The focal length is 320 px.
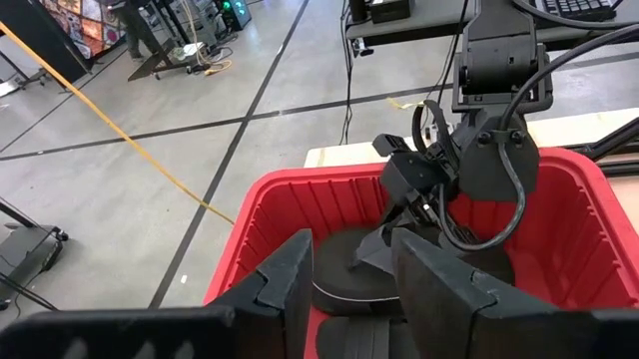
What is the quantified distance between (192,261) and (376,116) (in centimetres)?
160.9

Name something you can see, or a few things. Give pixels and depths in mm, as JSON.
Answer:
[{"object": "bin", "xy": [589, 215], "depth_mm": 340}]

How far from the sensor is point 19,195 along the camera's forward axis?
3026mm

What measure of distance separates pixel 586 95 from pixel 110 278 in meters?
3.17

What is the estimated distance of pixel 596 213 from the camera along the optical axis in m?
0.33

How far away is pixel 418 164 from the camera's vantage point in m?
0.34

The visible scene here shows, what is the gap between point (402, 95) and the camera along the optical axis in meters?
2.52

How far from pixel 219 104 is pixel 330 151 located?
274.4cm

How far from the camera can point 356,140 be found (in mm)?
2295

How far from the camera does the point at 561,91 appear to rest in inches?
82.05

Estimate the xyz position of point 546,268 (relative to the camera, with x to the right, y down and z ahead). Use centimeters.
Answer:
(31.7, 12.2, 45.2)

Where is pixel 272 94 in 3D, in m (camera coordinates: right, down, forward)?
(-0.481, -0.849, 3.103)

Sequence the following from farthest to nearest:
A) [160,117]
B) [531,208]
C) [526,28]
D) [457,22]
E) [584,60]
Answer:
1. [160,117]
2. [584,60]
3. [457,22]
4. [531,208]
5. [526,28]

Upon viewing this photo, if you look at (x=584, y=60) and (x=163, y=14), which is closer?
(x=584, y=60)

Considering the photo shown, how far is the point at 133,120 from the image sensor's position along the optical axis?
3575 mm

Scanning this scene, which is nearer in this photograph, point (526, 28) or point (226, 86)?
point (526, 28)

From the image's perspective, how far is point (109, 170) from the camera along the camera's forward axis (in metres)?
2.91

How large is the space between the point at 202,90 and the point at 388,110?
223.9 cm
